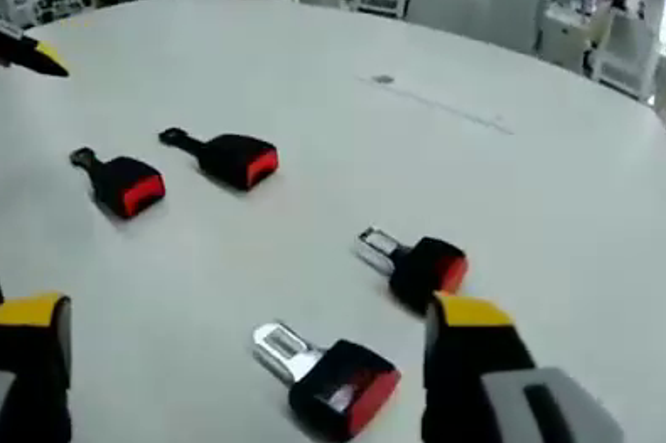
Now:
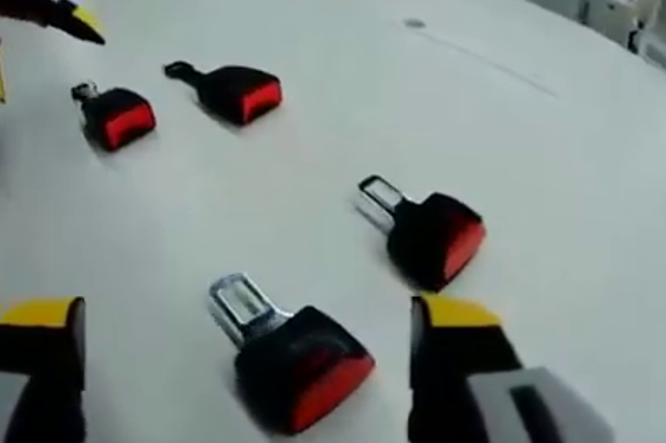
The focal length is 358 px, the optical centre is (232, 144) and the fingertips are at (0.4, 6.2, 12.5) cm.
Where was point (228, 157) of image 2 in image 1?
[236, 220]
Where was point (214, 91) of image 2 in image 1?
[218, 160]
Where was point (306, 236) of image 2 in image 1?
[321, 284]
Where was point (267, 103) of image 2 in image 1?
[266, 169]
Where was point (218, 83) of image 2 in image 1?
[222, 152]
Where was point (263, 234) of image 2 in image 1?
[285, 286]
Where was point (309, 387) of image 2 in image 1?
[355, 402]
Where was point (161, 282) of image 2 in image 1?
[199, 333]
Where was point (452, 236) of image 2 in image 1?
[442, 272]
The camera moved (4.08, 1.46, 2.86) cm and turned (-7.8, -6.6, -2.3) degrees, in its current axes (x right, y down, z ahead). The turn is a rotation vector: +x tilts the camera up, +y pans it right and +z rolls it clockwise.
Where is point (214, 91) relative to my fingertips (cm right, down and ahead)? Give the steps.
Match in image 1: (218, 160)
Lens distortion: small
With the camera's turn undone = (218, 160) rotated by (7.8, 6.6, 2.3) degrees = (260, 111)
Disparity in x = 260 - 214 = 46 px
Pixels from centre = 260 - 232 = 28 px
Depth = (focal length × move right - pixels from centre × move ahead) / disparity = (358 × 4.08 - 28 × 2.86) / 46 = (1460.64 - 80.08) / 46 = 1380.56 / 46 = 30.0 cm
Right of the camera = (x - centre x) × depth / focal length = (214 - 232) × 30.0 / 358 = -1.5 cm
Down from the camera = (y - centre y) × depth / focal length = (91 - 144) × 30.0 / 358 = -4.4 cm
Offset = (right, down, depth) - fingertips = (-1.5, -4.4, 30.0) - (0.4, 6.2, 12.5) = (-1.9, -10.6, 17.5) cm
Would the fingertips close on that exact spot? no
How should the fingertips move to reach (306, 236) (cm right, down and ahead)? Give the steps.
Match in image 1: (321, 284)
Lens distortion: too large to triangulate
Depth ≈ 20.6 cm
Right of the camera ≈ 4.4 cm
Down from the camera ≈ 5.6 cm
Offset = (right, down, depth) - fingertips = (4.4, 5.6, 20.6) - (0.4, 6.2, 12.5) = (4.0, -0.6, 8.1) cm
Would the fingertips close on that exact spot? no
